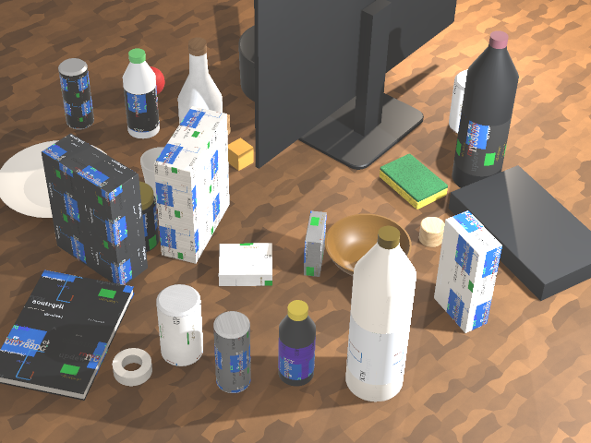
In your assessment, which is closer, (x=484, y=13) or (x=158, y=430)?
(x=158, y=430)

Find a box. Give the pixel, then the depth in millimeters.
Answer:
(96, 209), 1813 millimeters

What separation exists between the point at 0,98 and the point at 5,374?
722 mm

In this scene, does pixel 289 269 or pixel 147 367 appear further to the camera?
pixel 289 269

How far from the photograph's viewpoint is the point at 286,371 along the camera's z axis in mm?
1746

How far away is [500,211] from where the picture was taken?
199.9 cm

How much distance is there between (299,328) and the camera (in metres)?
1.687

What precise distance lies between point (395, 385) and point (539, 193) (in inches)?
19.97

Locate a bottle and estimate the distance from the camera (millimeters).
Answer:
(296,345), 1698 millimeters

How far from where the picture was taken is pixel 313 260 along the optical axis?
1.908m

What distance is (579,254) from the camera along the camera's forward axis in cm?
192.6

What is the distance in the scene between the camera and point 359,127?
218.7cm

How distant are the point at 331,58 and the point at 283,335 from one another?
1.830 feet

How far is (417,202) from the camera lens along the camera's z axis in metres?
2.048

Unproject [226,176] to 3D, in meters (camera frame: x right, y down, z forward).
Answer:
(-0.119, -0.078, 2.003)

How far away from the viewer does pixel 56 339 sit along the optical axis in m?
1.802

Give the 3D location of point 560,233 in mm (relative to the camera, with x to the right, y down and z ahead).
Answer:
(452, 20, 1963)

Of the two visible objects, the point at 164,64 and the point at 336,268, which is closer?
the point at 336,268

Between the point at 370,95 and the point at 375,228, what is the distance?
0.946 ft
